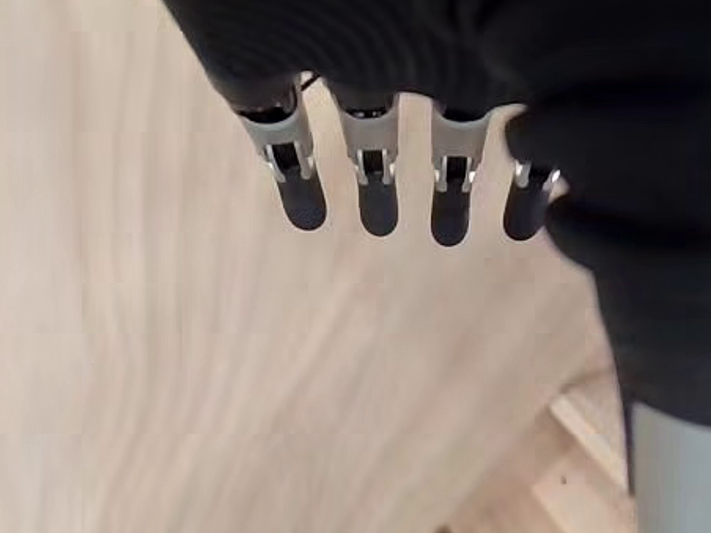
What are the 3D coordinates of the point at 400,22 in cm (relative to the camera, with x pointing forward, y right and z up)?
(7.2, 0.6, 3.2)

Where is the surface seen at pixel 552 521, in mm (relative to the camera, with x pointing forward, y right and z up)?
(532, 232, -299)

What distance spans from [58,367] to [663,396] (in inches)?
9.75

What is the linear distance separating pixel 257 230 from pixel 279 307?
2.03 inches

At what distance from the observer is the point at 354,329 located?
1.011 ft

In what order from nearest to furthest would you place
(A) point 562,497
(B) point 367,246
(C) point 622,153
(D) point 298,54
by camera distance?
1. (C) point 622,153
2. (D) point 298,54
3. (B) point 367,246
4. (A) point 562,497

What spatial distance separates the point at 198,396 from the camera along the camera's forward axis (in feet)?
0.92

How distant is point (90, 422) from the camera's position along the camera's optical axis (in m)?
0.26

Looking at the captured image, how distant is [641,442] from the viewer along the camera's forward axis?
6.7 centimetres

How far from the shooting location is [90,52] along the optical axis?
0.18 meters

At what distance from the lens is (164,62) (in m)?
0.19

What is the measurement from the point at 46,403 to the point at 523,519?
51.5 cm

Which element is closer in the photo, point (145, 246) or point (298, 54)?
point (298, 54)

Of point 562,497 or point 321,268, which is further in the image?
point 562,497

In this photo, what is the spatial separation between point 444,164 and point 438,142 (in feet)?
0.03

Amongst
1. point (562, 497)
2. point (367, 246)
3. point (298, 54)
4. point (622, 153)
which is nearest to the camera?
point (622, 153)

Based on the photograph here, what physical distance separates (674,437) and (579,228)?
3.1cm

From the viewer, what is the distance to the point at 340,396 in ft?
1.11

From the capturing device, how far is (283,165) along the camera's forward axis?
0.506 ft

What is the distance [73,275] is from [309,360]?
13.7cm

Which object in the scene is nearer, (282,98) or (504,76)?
(504,76)

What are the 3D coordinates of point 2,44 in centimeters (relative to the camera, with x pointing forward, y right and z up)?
(16.6, -10.4, 6.4)

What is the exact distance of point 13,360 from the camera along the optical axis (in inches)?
8.74
